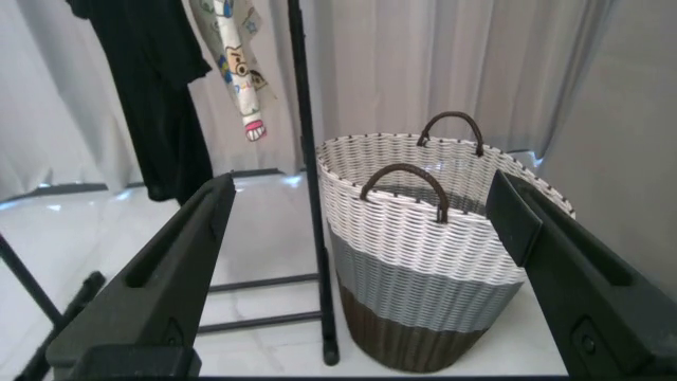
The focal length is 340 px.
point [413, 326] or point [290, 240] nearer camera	point [413, 326]
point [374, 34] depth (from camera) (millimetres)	1350
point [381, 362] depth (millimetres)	794
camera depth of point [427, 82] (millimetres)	1445
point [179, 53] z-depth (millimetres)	444
